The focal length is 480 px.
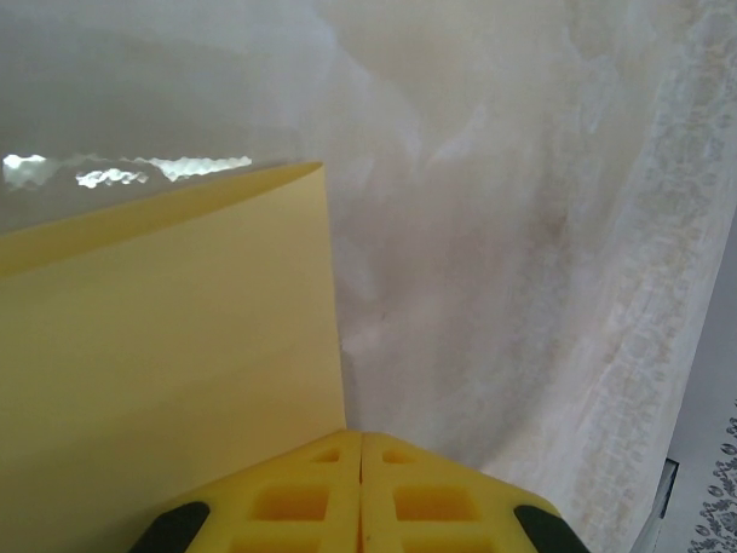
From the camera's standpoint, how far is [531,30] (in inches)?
4.19

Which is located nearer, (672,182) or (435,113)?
(435,113)

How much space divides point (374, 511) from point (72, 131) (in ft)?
0.186

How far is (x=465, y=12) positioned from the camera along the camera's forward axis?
0.290 feet

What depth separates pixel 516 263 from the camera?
12.9 centimetres

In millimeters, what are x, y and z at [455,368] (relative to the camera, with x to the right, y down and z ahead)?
(22, 23, 118)

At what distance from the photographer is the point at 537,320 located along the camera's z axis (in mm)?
150

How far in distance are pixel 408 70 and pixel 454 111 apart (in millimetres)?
16

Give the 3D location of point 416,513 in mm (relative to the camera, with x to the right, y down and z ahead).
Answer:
(7, 36, 71)

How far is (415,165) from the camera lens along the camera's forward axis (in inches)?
3.48

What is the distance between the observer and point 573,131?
0.444 feet

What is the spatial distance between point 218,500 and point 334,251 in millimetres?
40

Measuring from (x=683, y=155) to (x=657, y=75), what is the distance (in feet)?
0.248

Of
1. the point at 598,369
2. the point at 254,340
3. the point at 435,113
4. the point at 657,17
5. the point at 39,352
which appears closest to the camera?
the point at 39,352

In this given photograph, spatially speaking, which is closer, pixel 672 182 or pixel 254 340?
pixel 254 340

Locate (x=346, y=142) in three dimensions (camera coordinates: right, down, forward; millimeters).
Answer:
(-3, -21, 75)

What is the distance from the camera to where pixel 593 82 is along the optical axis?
0.138m

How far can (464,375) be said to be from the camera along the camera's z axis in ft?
0.403

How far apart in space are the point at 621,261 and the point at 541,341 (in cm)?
7.3

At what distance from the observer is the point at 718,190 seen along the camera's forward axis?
0.329 m

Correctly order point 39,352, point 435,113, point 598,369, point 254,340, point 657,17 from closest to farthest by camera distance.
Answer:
point 39,352
point 254,340
point 435,113
point 657,17
point 598,369

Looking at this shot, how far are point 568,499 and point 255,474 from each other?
0.219 meters
